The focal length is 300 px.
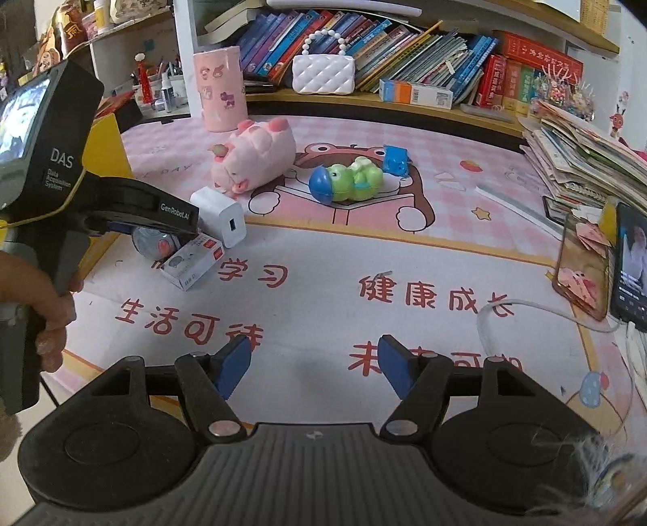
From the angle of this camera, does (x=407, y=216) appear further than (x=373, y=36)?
No

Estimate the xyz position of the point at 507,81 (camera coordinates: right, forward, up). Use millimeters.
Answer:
(452, 486, 430)

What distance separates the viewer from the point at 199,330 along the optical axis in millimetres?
217

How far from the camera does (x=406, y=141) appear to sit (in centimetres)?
47.0

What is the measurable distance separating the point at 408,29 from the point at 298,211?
51.0 cm

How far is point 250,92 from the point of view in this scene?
1.919 ft

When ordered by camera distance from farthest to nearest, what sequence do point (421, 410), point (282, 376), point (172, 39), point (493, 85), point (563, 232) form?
point (172, 39)
point (493, 85)
point (563, 232)
point (282, 376)
point (421, 410)

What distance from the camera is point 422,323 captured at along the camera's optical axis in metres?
0.22

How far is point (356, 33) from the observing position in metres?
0.48

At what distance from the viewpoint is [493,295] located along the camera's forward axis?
0.23 m

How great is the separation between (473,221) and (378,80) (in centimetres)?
42.1

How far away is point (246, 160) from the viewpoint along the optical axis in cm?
31.0

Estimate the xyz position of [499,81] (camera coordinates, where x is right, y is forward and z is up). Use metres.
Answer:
(0.414, 0.476, 0.412)

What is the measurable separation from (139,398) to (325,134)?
506 mm

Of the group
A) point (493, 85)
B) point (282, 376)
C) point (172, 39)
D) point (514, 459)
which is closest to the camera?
point (514, 459)

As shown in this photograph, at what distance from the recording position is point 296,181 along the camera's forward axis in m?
0.37

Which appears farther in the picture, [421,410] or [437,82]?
[437,82]

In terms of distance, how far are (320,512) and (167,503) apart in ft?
0.08

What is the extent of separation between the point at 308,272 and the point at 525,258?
0.761ft

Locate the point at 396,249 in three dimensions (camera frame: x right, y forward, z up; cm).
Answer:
(8.0, 27.7, 1.9)

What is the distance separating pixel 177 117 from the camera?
2.223 ft

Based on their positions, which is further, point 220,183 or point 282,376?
point 220,183

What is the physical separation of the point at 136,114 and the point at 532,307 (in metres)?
0.95
